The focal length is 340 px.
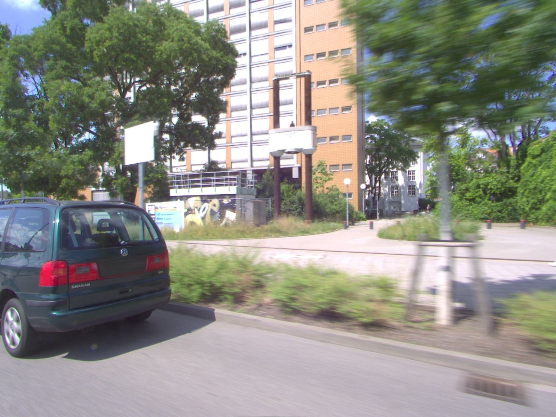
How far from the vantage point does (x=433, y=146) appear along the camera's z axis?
4474 millimetres

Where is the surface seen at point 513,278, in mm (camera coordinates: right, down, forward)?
(4837, 1394, 7143)

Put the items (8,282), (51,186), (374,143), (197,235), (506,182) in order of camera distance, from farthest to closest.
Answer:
1. (374,143)
2. (506,182)
3. (51,186)
4. (197,235)
5. (8,282)

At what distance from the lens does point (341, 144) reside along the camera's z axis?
4504 centimetres

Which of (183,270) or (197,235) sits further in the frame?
(197,235)

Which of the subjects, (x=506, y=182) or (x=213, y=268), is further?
(x=506, y=182)

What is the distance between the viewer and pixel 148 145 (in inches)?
273

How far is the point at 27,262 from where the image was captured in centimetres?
354

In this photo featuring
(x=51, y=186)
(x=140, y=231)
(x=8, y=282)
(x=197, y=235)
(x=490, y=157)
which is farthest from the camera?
(x=490, y=157)

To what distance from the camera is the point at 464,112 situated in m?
3.85

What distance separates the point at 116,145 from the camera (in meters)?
22.9

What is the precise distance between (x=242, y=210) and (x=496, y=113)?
16.7 m

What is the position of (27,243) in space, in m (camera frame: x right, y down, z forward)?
(-2.76, 0.37, 3.68)

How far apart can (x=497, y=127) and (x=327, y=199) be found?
28000 mm

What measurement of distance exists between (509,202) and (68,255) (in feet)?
115

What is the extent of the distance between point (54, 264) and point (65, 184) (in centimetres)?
2301

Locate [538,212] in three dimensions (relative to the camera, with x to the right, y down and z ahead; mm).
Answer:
(16711, 242, 22360)

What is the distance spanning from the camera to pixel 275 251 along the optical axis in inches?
466

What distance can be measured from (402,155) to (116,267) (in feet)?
230

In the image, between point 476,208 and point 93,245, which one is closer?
point 93,245

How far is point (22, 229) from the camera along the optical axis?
3840 millimetres

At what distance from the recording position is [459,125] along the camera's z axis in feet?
13.6

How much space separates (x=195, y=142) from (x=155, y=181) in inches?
239
